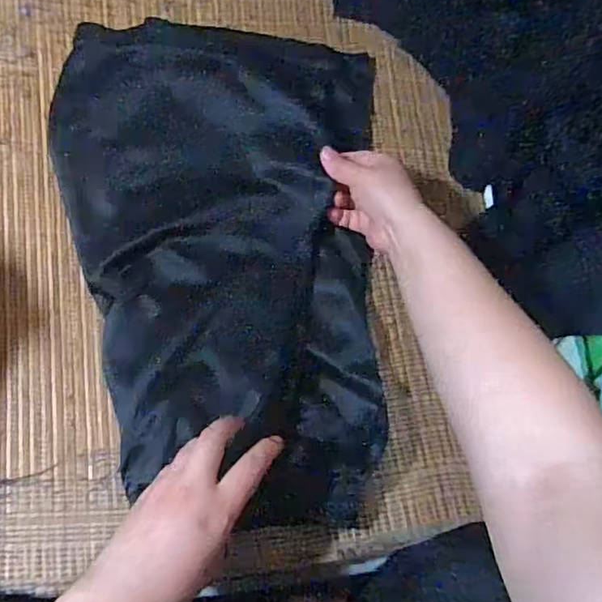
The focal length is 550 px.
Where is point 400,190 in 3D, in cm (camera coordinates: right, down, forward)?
(7.7, -8.7, 45.2)

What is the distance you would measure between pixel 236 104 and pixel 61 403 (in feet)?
1.03

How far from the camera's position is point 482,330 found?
38.3 cm

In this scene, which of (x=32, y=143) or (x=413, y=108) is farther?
(x=413, y=108)

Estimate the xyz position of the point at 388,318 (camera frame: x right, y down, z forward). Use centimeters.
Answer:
(7.9, 1.7, 52.7)

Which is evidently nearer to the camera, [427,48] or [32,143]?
[32,143]

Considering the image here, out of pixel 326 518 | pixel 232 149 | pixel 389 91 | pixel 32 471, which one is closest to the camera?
pixel 32 471

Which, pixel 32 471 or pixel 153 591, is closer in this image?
pixel 153 591

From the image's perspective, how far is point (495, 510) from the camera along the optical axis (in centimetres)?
33.0

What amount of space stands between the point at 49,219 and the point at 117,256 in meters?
0.07

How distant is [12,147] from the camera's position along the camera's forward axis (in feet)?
1.53

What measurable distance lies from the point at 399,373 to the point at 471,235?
0.16 meters

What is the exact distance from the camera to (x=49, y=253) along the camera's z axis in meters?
0.46

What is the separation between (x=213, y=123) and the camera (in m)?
0.51

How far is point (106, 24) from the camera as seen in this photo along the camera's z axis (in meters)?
0.50

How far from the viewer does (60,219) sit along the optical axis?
46.8cm

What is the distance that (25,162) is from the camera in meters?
0.47

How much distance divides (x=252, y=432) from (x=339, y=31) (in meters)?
0.42

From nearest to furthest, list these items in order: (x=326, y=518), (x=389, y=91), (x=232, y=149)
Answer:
(x=326, y=518)
(x=232, y=149)
(x=389, y=91)

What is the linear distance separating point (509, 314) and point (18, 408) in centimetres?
37.6

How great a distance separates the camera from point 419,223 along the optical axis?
433mm

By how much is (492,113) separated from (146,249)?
370 millimetres

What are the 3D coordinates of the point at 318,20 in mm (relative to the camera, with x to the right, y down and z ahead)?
(15, -288, 574)
